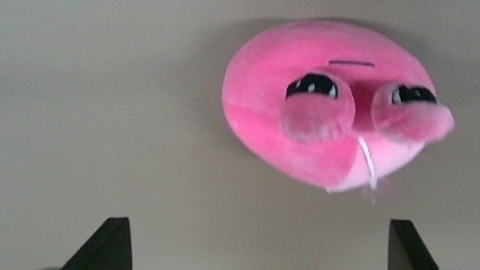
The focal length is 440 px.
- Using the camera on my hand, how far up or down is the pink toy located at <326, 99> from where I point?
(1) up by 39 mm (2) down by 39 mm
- 1
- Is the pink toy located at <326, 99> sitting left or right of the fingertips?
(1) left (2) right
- 2
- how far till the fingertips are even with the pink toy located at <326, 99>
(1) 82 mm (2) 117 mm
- 2
